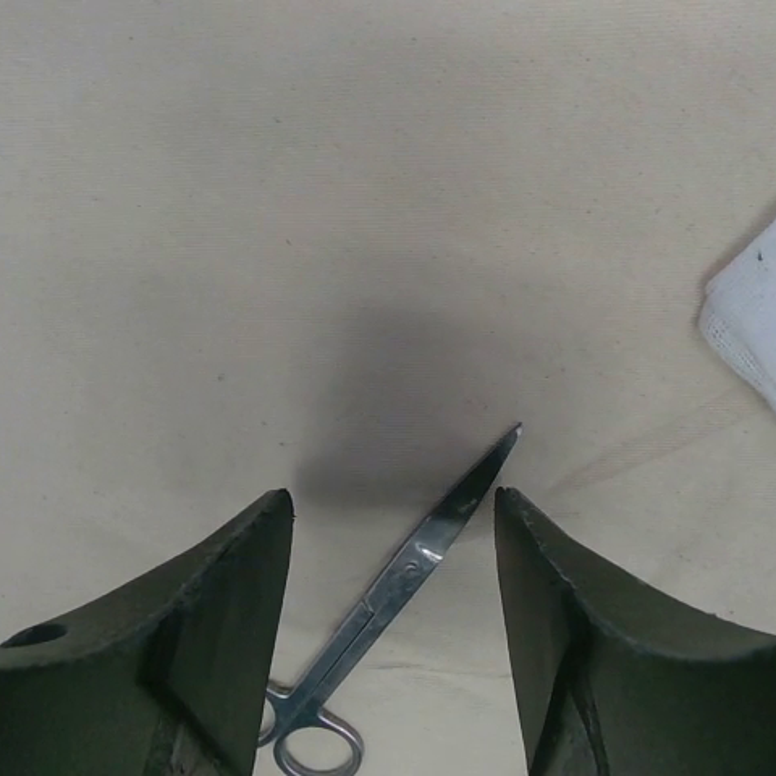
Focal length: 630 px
Measured against the claw, the scissors at x=298, y=707 lies left.
